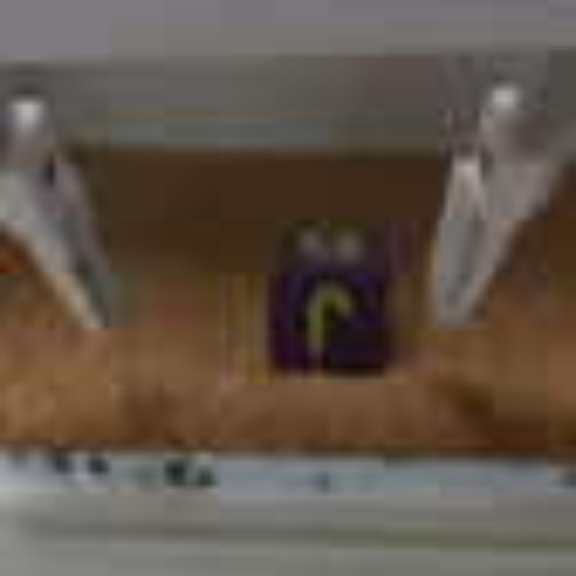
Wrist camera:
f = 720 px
In terms of distance from the camera, does the surface at x=277, y=373 exceed the surface at x=538, y=58? (Y/N)
N
From the camera, how far is the purple block? Round it.
That's 0.21 m.
Let me know the depth of the surface at x=476, y=72. Round it.
The camera is 0.45 m from the surface at x=476, y=72.
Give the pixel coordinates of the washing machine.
I can't tell, because I don't see any washing machine.
